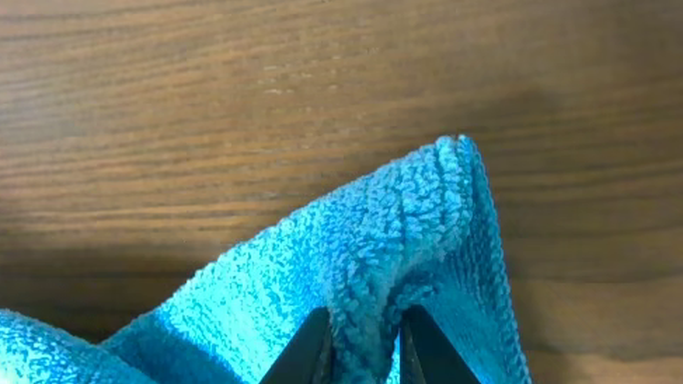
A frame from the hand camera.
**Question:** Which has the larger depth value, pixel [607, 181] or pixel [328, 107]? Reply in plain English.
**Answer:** Comparing how far pixel [607, 181] and pixel [328, 107] are from the camera, the farther is pixel [328, 107].

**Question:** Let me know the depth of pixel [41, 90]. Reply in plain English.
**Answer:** The camera sees pixel [41, 90] at a depth of 24.7 centimeters.

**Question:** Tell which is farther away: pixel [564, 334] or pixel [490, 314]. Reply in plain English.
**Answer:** Between pixel [564, 334] and pixel [490, 314], the one lying at greater depth is pixel [564, 334].

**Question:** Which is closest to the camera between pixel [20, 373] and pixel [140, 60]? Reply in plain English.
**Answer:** Measured from the camera, the closer of pixel [20, 373] and pixel [140, 60] is pixel [20, 373].

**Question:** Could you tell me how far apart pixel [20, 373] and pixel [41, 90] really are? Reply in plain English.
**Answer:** As the crow flies, pixel [20, 373] to pixel [41, 90] is 15.7 centimeters.

